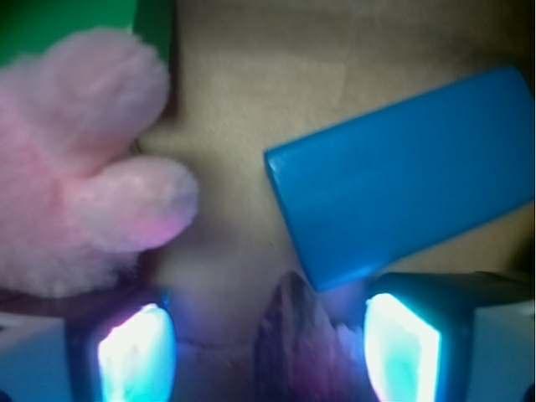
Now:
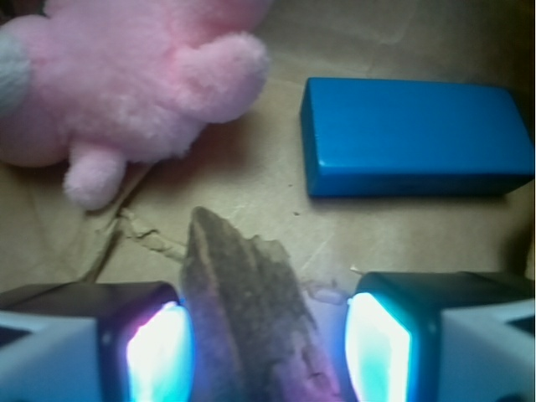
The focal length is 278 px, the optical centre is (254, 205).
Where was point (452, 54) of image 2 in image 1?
[455, 21]
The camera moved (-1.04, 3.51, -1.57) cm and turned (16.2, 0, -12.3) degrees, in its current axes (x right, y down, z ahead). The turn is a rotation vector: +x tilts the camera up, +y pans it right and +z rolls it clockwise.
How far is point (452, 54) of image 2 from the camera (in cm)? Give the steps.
Same point in image 1: (455, 21)
Lens distortion: too large to triangulate
Depth: about 8.5 cm
